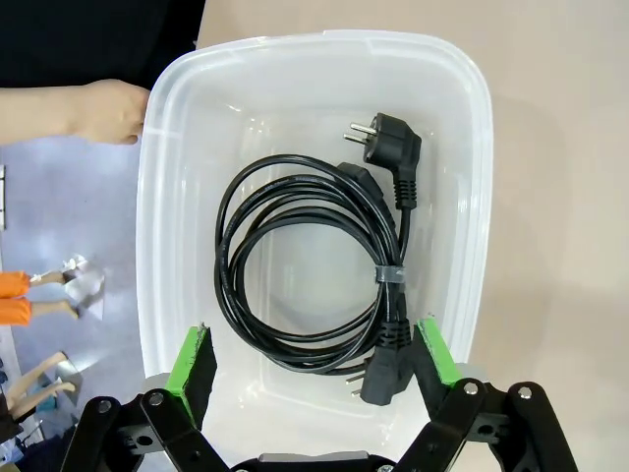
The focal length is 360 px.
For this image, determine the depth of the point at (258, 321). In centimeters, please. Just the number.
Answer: 29.0
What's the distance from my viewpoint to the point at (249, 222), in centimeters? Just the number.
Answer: 30.2
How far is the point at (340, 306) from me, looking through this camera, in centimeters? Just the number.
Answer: 30.0
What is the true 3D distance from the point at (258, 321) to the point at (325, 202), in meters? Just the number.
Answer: 0.113
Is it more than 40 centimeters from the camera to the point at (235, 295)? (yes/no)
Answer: no
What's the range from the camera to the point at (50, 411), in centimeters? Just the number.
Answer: 209.7
